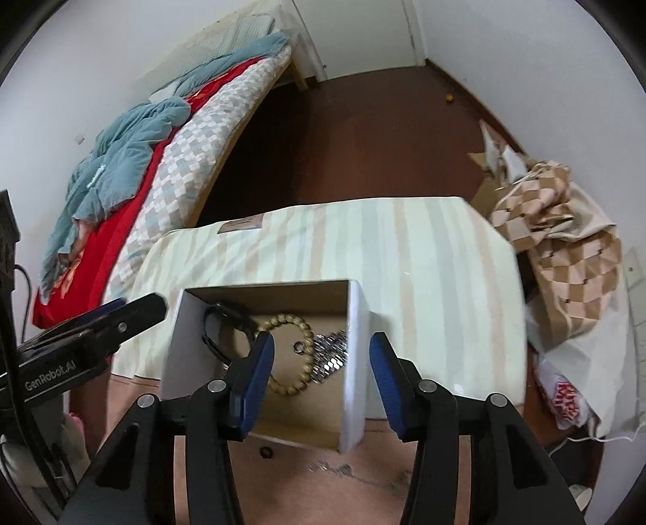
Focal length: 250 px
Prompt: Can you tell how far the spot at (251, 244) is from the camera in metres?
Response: 0.314

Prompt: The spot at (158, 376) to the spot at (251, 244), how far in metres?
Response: 0.225

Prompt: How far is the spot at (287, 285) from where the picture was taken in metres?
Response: 0.192

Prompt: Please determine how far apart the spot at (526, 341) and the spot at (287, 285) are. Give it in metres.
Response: 0.224

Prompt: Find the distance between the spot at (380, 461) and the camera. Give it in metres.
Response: 0.164

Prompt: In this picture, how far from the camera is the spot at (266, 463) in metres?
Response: 0.188

